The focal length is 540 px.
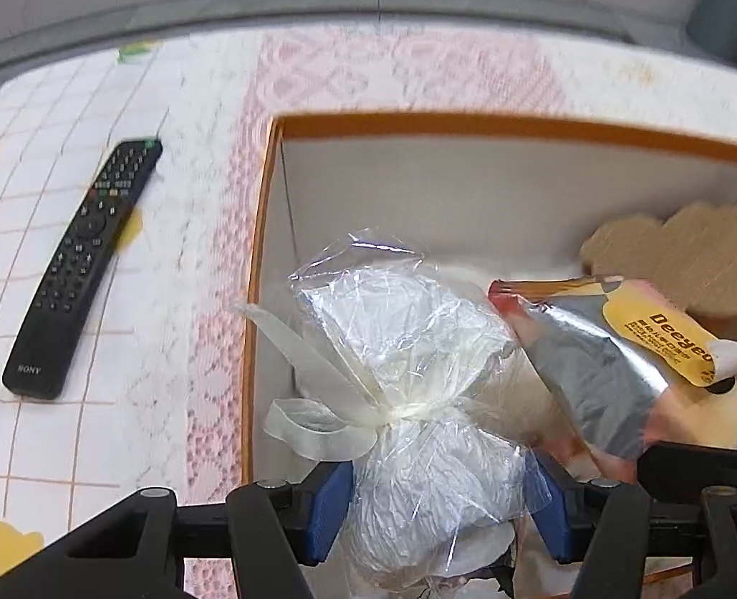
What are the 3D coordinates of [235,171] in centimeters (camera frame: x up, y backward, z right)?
(8.8, -35.6, -9.3)

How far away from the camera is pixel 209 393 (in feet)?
0.86

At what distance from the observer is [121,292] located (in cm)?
29.8

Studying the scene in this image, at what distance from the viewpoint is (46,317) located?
0.28 metres

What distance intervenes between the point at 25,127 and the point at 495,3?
135.9 centimetres

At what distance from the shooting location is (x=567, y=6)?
1392 mm

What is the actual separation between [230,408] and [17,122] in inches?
14.82

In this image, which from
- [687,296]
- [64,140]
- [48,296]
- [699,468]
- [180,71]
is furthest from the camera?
[180,71]

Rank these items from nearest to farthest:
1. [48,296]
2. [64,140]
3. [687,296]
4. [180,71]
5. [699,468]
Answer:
1. [699,468]
2. [687,296]
3. [48,296]
4. [64,140]
5. [180,71]

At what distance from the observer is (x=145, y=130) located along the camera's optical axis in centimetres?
38.5

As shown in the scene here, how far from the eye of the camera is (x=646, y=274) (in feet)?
0.81

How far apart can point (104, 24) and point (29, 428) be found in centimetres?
155.9

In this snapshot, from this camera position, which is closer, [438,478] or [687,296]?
[438,478]

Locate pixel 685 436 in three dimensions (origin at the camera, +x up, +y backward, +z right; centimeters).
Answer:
(-3.3, -11.0, 7.6)

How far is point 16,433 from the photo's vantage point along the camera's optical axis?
0.24 meters

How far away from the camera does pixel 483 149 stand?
0.24 metres

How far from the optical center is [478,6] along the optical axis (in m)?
1.34

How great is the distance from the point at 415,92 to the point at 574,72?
16.4cm

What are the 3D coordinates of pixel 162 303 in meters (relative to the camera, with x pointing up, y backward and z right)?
(-0.001, -0.293, -0.119)

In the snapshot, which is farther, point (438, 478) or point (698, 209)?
point (698, 209)

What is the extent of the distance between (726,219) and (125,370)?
337mm

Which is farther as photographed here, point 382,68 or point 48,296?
point 382,68

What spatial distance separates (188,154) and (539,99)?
0.28 metres
